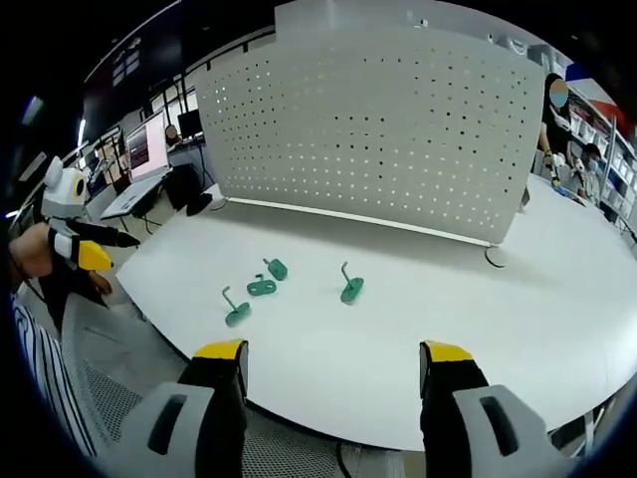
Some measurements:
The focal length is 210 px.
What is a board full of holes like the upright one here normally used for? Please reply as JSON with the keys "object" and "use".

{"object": "pegboard", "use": "holding hooks or pegs so that tools and other items can be hung up"}

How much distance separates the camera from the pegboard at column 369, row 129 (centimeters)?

Around 30.4 centimeters.

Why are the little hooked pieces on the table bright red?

They aren't red; they're green.

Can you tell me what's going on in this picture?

A gripper with yellow-tipped fingers is over a white table where four small green pieces, some with hooks, lie in front of an upright board full of holes, with a person's hand holding another device on the left.

